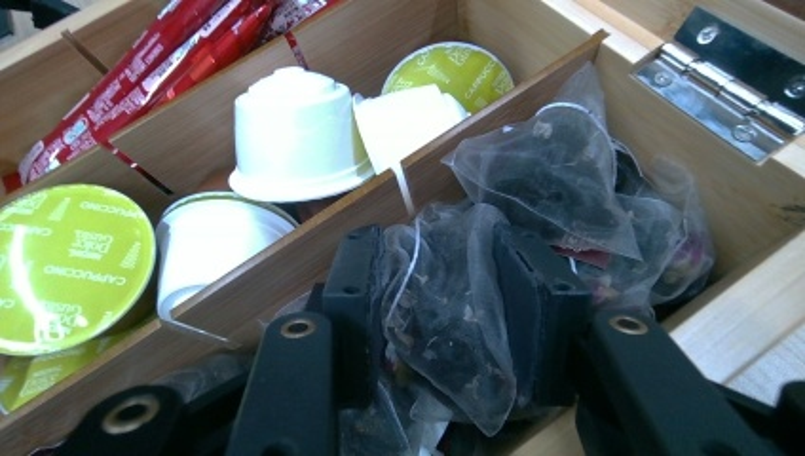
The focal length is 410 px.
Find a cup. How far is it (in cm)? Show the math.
Location: (300, 154)
Endpoints: (273, 75), (307, 197)
Apparent size = sqrt((307 - 273)^2 + (197 - 75)^2) = 127 px
True size: about 4.1 cm
Depth = focal length * true size / apparent size = 410 * 4.1 / 127 = 13.2 cm
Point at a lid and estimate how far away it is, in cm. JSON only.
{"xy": [76, 230], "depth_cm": 12.4}
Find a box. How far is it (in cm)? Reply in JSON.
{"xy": [545, 35], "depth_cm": 13.1}
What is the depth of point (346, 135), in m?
0.132
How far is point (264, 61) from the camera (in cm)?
13.9
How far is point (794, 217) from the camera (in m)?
0.094
